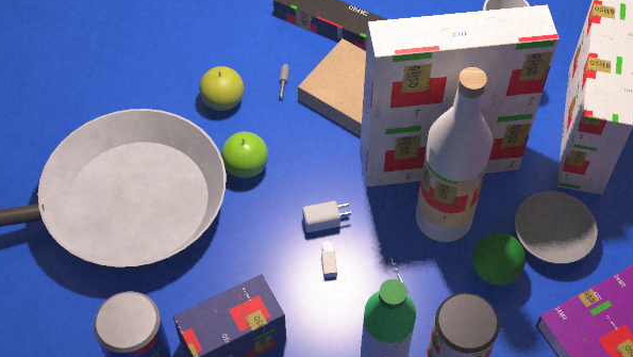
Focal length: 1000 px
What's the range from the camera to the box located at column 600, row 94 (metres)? Roughly 1.23 metres
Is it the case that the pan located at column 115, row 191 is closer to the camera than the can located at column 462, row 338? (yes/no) No
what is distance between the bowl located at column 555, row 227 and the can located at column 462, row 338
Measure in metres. Roughly 0.27 metres
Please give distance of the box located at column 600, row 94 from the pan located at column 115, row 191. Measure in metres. Roughly 0.65 metres
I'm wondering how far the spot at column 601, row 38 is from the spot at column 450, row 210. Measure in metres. Roughly 0.30 metres
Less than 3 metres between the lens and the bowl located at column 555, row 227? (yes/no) Yes
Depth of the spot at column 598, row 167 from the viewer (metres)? Roughly 1.30 metres
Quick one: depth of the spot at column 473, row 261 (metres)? Roughly 1.26 metres
